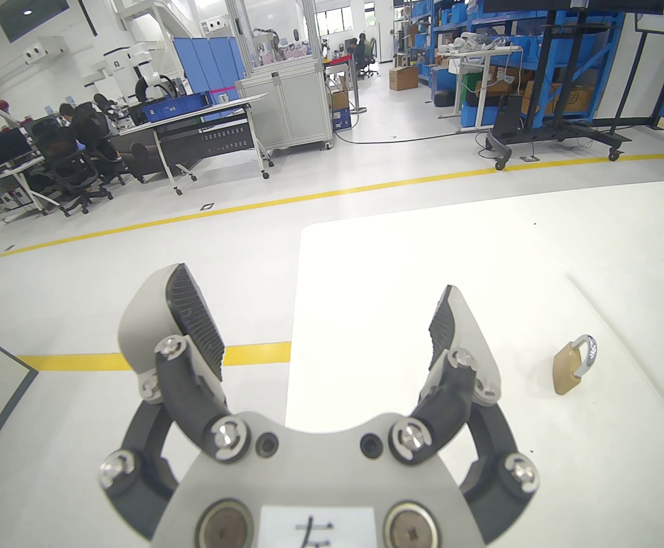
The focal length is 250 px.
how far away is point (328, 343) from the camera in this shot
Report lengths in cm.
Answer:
Maybe 32.2 centimetres.
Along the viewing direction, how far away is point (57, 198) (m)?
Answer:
Around 3.325 metres.
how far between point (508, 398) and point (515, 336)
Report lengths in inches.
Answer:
That's roughly 3.1 inches.
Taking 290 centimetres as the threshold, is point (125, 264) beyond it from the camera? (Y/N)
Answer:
N
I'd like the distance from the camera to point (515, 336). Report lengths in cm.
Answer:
Close to 28.4 centimetres.
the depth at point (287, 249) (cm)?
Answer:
176.6 centimetres.
